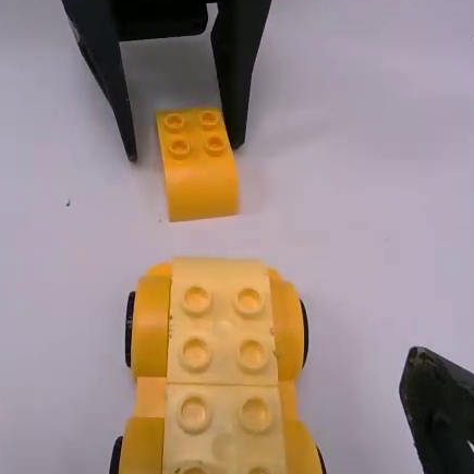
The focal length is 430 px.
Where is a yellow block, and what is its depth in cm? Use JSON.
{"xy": [202, 180], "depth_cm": 18.6}
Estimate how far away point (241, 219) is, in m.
0.197
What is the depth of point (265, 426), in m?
0.111
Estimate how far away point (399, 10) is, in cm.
30.2
